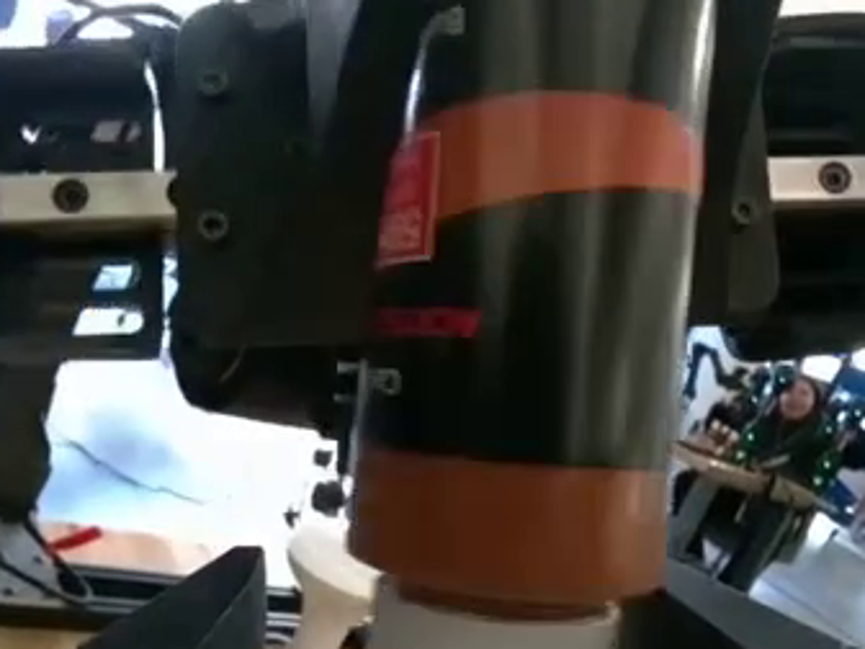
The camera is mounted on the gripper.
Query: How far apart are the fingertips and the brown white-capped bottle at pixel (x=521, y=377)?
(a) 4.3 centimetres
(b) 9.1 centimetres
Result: (a) 4.3 centimetres
